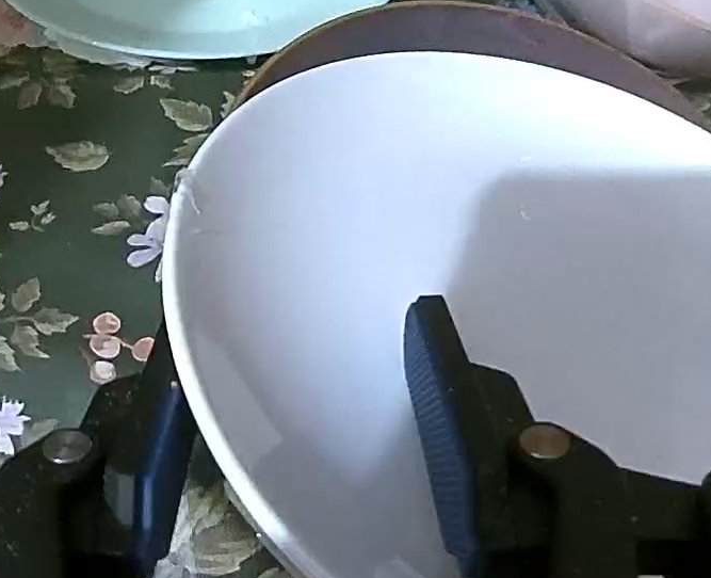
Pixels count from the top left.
farther of pixel (611,306) and pixel (378,360) - Pixel (611,306).
spatial distance pixel (252,532) to pixel (307,294) - 6.0 centimeters.
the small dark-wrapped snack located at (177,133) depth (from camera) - No small dark-wrapped snack in view.
the large white plate located at (545,277) depth estimate - 16.0 centimeters.
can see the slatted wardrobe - N.
